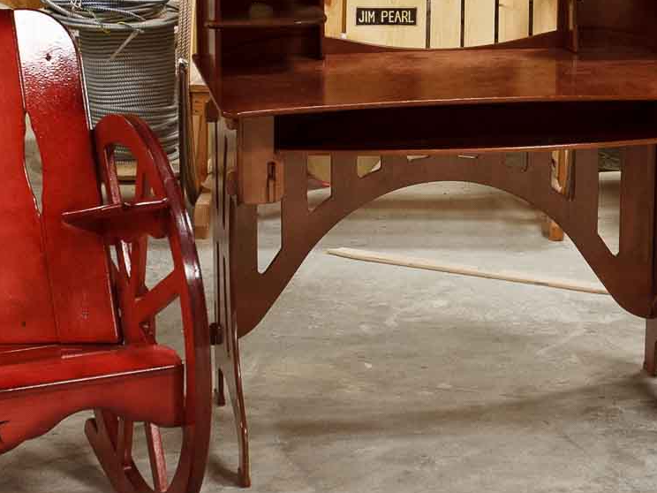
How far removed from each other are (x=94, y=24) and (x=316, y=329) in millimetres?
2047

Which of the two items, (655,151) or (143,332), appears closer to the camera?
(143,332)

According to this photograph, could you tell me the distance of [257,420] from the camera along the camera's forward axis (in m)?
4.54

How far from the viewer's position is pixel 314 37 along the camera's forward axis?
14.6ft

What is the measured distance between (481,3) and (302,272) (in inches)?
45.5

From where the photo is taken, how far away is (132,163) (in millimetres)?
7037

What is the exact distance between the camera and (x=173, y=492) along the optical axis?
12.2 ft

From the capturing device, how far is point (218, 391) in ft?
15.3

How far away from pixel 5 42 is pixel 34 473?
1023mm

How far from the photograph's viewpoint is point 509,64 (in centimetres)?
443

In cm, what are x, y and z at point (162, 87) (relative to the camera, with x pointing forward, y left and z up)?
(692, 66, 64)

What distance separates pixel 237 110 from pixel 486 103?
2.37 feet

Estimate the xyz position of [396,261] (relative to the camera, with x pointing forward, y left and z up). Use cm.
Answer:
(586, -23, -5)

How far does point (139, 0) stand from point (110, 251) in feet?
9.73

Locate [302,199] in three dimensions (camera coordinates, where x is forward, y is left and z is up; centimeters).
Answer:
(444, 7, 12)

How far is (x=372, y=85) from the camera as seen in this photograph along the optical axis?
13.6ft

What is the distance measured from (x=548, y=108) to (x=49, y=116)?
124cm

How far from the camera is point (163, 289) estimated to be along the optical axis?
3679 millimetres

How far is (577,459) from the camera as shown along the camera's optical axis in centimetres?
423

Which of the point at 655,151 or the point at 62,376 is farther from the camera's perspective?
the point at 655,151
